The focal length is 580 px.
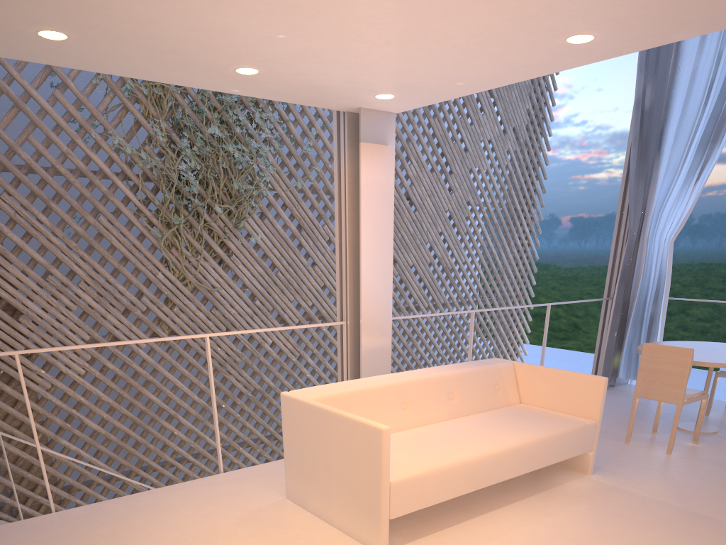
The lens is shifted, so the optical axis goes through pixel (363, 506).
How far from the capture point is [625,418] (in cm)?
279

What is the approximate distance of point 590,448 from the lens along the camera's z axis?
2030mm

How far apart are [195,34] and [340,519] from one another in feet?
3.83

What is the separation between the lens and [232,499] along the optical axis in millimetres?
1900

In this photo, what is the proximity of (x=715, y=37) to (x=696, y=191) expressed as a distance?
0.61 metres

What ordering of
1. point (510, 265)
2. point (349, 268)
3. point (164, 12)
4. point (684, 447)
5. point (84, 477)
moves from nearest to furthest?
point (164, 12)
point (349, 268)
point (684, 447)
point (84, 477)
point (510, 265)

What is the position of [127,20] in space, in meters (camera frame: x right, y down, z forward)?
(-0.47, -0.98, 1.17)

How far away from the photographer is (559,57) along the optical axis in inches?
55.2

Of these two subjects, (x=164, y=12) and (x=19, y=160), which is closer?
(x=164, y=12)

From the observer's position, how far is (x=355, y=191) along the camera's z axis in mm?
2073

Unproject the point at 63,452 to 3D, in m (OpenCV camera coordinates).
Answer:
(-1.61, -0.29, 3.13)

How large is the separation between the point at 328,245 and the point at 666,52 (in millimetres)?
2073

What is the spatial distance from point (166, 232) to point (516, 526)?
8.37 ft

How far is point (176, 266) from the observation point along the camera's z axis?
3.20m

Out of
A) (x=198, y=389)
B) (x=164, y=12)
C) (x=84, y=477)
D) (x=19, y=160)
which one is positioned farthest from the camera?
(x=198, y=389)

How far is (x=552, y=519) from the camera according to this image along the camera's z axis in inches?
69.2

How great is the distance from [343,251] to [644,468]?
1.37m

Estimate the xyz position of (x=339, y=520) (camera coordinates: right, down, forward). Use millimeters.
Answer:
(-68, 38, 1678)

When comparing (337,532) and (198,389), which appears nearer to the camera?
(337,532)

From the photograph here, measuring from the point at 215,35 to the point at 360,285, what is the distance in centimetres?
95

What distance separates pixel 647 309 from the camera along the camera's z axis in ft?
10.4

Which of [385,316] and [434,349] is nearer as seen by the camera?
[385,316]

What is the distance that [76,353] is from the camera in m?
3.03
